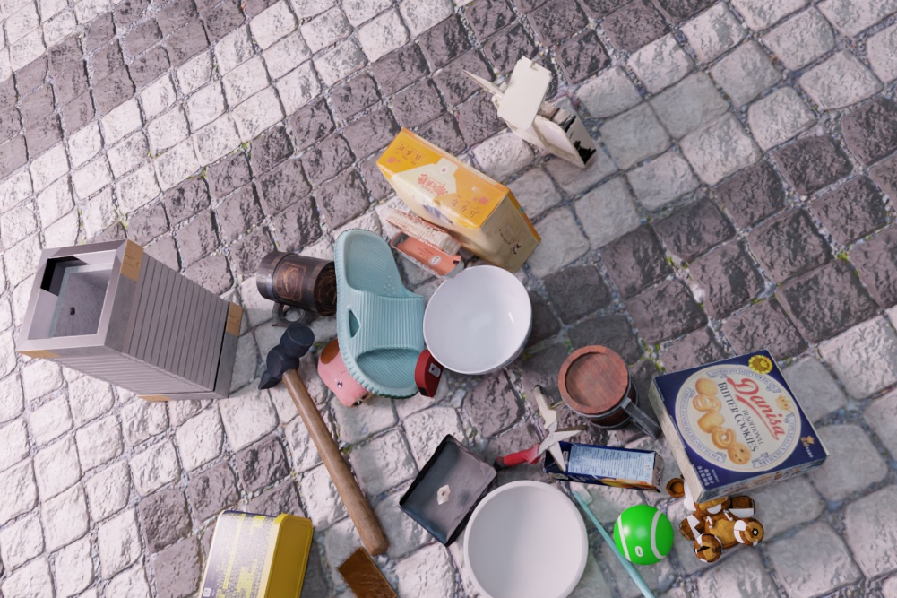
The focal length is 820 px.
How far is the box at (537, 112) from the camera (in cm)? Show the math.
Opposite edges: (463, 71), (586, 166)
Actual size ≈ 20.6 cm
Size in the image = √((586 - 463)² + (166 - 71)²) = 155 px
Distance from the camera = focal length · actual size / size in the image = 820 · 20.6 / 155 = 109.0 cm
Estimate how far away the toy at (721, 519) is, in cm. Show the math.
Opposite edges: (681, 476), (712, 562)
Actual size ≈ 10.0 cm
Size in the image = √((712 - 681)² + (562 - 476)²) = 91 px
Distance from the camera = focal length · actual size / size in the image = 820 · 10.0 / 91 = 90.1 cm
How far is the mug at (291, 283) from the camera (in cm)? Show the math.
Opposite edges: (256, 286), (336, 286)
Actual size ≈ 11.6 cm
Size in the image = 336 - 256 = 80 px
Distance from the camera = focal length · actual size / size in the image = 820 · 11.6 / 80 = 118.9 cm
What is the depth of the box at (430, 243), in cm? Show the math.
Opposite edges: (386, 220), (464, 262)
Actual size ≈ 12.0 cm
Size in the image = √((464 - 386)² + (262 - 220)²) = 89 px
Distance from the camera = focal length · actual size / size in the image = 820 · 12.0 / 89 = 110.6 cm
